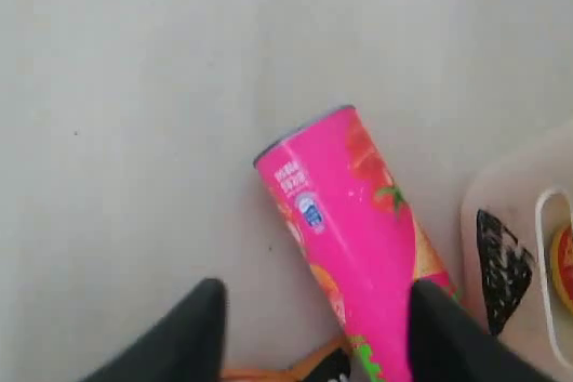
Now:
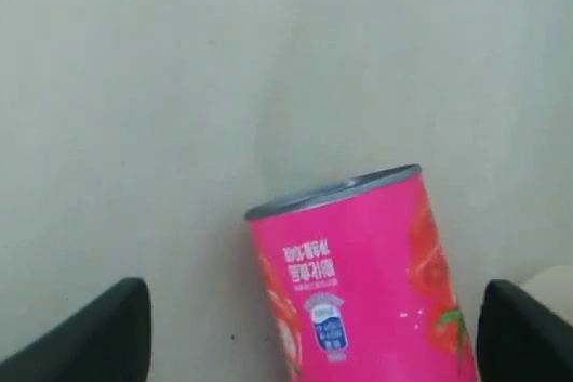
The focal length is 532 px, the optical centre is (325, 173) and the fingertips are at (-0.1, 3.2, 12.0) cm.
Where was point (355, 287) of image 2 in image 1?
[318, 183]
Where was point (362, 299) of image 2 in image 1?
[324, 189]
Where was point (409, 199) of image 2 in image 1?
[341, 124]
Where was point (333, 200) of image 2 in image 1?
[294, 134]
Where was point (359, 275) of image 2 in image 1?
[319, 175]
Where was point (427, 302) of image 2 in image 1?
[365, 183]
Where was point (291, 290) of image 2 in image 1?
[285, 198]
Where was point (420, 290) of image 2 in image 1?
[359, 177]
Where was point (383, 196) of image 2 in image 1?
[323, 125]
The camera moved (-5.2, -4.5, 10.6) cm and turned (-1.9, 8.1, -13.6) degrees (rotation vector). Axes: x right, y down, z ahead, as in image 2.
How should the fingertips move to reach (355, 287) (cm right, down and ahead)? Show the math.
In image 1: (318, 183)
Lens distortion: small
Corrected for the turn = (318, 183) rotated by (1.9, -8.1, 13.6) degrees = (243, 155)
Disparity in y = 155 − 287 = -132 px
Pixels from centre = 155 − 173 = -18 px
Depth = (focal length × move down − pixels from centre × move ahead) / disparity = (532 × (-4.5) − (-18) × 10.6) / (-132) = (-2394 − (-190.8)) / (-132) = -2203.2 / (-132) = 16.7 cm
Right of the camera = (x − centre x) × depth / focal length = (355 − 325) × 16.7 / 532 = 0.9 cm
Down from the camera = (y − centre y) × depth / focal length = (287 − 173) × 16.7 / 532 = 3.6 cm
From the fingertips = (right, down, depth) − fingertips = (0.9, 3.6, 16.7) − (-0.1, 3.2, 12.0) = (1.0, 0.4, 4.7) cm
Is that point where the fingertips would close? no
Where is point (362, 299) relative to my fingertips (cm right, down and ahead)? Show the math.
In image 1: (324, 189)
Lens distortion: small
Corrected for the turn = (324, 189) rotated by (1.9, -8.1, 13.6) degrees = (247, 162)
Disparity in y = 162 − 299 = -137 px
Pixels from centre = 162 − 173 = -11 px
Depth = (focal length × move down − pixels from centre × move ahead) / disparity = (532 × (-4.5) − (-11) × 10.6) / (-137) = (-2394 − (-116.6)) / (-137) = -2277.4 / (-137) = 16.6 cm
Right of the camera = (x − centre x) × depth / focal length = (362 − 325) × 16.6 / 532 = 1.2 cm
Down from the camera = (y − centre y) × depth / focal length = (299 − 173) × 16.6 / 532 = 3.9 cm
From the fingertips = (right, down, depth) − fingertips = (1.2, 3.9, 16.6) − (-0.1, 3.2, 12.0) = (1.3, 0.7, 4.6) cm
Is that point where the fingertips would close? no
